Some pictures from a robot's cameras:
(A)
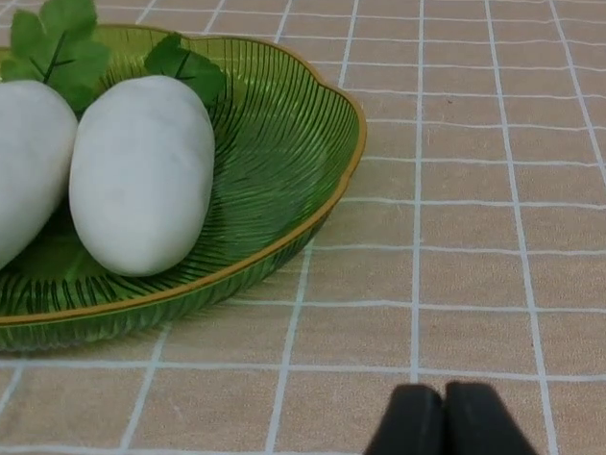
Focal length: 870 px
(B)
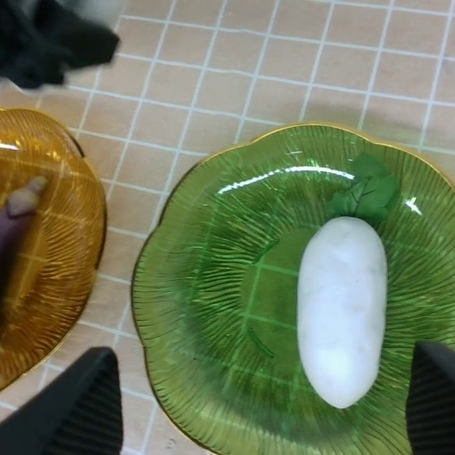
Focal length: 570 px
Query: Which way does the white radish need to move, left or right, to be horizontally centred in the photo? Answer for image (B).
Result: left
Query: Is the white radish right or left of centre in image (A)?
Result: left
